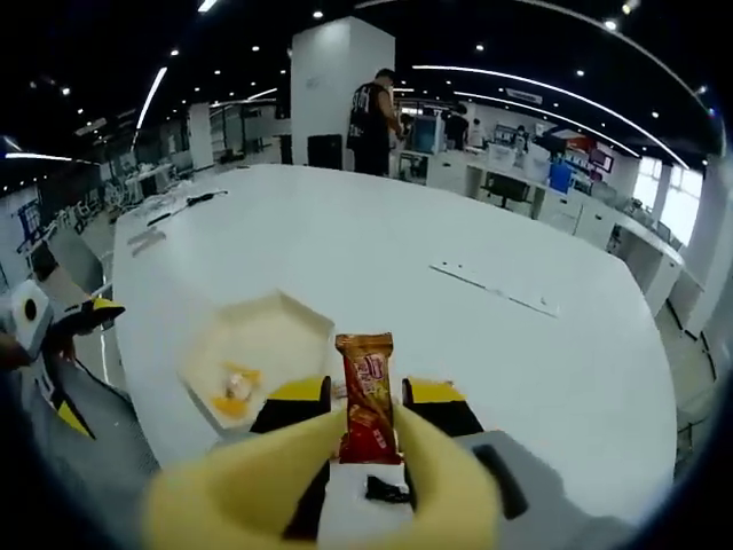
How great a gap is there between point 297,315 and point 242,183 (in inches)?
41.58

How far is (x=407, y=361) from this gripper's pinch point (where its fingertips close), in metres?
0.189

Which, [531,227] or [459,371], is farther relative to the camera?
[531,227]

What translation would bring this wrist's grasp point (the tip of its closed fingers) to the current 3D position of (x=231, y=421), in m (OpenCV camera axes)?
(-0.151, 0.099, 0.071)

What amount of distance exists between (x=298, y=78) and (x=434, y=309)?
3.443 meters

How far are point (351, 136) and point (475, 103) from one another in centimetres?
447.5

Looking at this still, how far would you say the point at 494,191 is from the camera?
266.2 centimetres

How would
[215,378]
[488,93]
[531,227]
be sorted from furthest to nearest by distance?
[488,93] → [531,227] → [215,378]

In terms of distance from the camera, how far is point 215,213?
0.741 m

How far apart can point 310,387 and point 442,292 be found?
1.195 feet

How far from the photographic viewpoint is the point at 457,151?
2385 millimetres

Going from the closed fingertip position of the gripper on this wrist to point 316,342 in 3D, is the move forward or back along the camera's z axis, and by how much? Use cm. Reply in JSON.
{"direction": "forward", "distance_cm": 18.6}

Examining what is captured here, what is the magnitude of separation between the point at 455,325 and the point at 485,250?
290 millimetres

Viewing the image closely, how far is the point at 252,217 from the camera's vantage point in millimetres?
690

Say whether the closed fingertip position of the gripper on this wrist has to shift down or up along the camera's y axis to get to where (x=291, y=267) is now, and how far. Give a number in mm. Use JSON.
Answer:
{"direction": "up", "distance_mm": 75}

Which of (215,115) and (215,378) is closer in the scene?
(215,378)

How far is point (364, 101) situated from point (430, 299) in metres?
2.246

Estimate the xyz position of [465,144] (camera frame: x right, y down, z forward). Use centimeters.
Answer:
(194.3, -248.9, 376.7)

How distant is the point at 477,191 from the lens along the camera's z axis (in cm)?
253.0

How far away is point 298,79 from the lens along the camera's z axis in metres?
2.326

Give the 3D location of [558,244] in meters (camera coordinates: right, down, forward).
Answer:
(0.666, -0.111, 0.619)

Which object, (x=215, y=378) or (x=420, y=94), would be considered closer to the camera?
(x=215, y=378)

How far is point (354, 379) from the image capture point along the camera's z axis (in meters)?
0.130

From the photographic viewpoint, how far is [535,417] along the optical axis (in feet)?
0.698

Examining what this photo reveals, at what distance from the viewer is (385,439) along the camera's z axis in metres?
0.106

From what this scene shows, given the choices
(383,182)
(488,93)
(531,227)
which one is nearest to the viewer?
(531,227)

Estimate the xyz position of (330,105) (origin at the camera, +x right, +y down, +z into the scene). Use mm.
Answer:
(-381, -2066, 2377)
